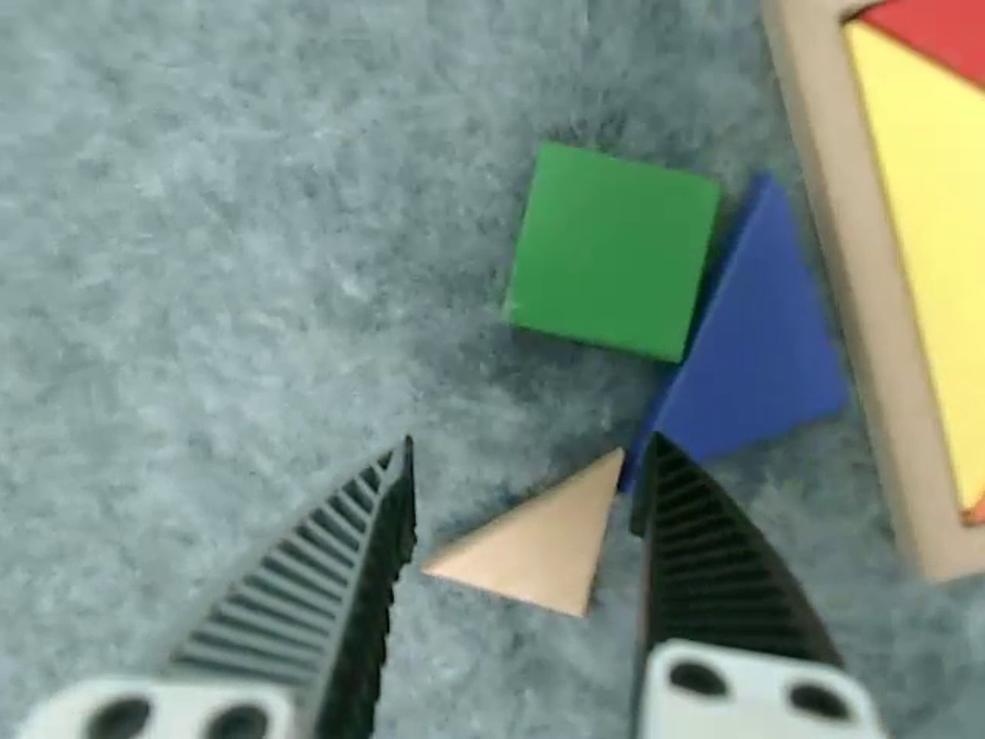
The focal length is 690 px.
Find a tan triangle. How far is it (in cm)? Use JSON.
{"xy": [530, 542], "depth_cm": 13.9}
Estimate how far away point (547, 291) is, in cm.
13.2
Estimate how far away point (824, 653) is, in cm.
8.0
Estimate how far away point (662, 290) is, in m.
0.132
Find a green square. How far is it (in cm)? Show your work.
Location: (611, 250)
Opposite edges: (519, 230), (704, 273)
Apparent size = √((704 - 519)² + (273 - 230)²) = 190 px
Real size ≈ 3.6 cm
Depth = focal length × real size / apparent size = 690 × 3.6 / 190 = 13.1 cm
